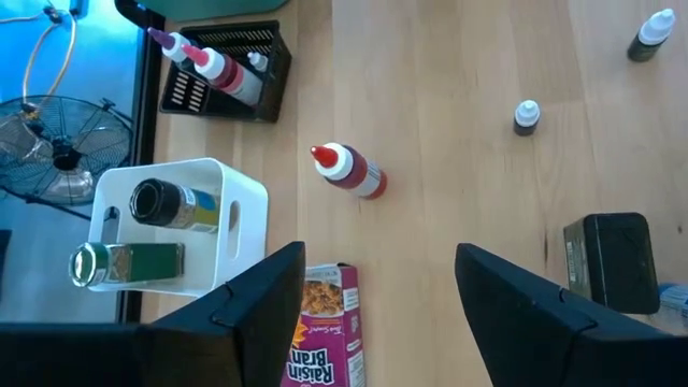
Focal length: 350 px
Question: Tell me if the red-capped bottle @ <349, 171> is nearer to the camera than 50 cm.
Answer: Yes.

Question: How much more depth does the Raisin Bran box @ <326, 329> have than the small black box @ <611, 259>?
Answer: Approximately 10.6 cm.

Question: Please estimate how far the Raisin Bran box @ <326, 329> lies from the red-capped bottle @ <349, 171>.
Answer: Approximately 14.2 cm.

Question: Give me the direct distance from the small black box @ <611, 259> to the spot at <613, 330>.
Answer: Approximately 18.3 cm.

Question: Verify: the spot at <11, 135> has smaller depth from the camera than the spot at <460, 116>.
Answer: No.

